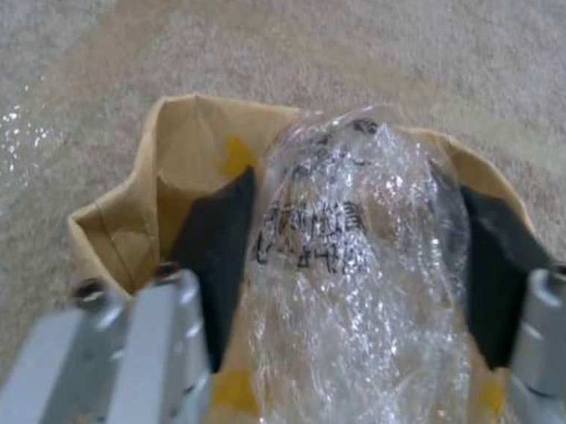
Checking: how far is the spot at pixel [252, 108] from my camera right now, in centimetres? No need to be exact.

15 cm.

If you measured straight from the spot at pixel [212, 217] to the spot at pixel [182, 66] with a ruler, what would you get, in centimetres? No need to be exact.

22 cm.

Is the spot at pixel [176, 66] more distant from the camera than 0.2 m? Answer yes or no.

Yes.

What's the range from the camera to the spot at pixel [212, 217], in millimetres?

95 mm.

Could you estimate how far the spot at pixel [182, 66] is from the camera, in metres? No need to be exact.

0.29 m.

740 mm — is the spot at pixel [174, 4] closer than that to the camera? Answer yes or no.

Yes.

